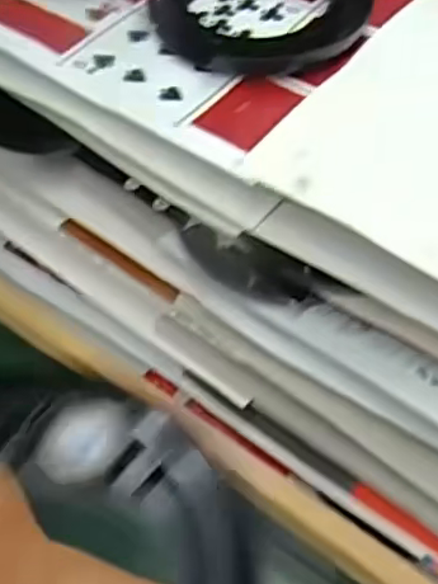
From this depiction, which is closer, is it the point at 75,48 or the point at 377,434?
the point at 377,434

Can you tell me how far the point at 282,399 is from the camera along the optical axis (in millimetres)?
409

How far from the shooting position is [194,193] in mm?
385

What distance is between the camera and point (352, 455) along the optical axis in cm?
40.1

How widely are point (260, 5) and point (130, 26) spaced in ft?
0.272

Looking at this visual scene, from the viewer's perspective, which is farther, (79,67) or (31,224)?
(31,224)

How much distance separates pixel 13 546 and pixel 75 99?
24.8 cm

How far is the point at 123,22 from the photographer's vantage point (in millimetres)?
439

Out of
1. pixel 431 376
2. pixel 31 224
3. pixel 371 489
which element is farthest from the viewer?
pixel 31 224

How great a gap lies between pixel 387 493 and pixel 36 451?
0.777 ft

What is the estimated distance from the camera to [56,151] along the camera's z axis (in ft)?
1.470

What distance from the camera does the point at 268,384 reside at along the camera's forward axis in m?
0.410

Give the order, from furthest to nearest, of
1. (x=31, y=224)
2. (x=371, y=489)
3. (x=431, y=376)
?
(x=31, y=224), (x=371, y=489), (x=431, y=376)

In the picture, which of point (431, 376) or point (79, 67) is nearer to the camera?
point (431, 376)

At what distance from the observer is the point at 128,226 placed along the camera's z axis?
0.434 m

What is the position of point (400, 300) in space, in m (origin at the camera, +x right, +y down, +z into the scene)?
(0.087, 0.004, 0.348)

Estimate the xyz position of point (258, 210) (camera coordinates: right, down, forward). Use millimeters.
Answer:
(20, -42, 370)

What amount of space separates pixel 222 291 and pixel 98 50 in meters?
0.163

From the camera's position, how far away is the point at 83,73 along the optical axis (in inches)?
16.31

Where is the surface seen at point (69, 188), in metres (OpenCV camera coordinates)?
(-0.097, -0.067, 0.458)

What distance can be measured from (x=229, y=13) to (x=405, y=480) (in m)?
0.296

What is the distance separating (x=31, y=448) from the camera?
0.227 meters

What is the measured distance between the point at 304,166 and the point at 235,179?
3.5cm
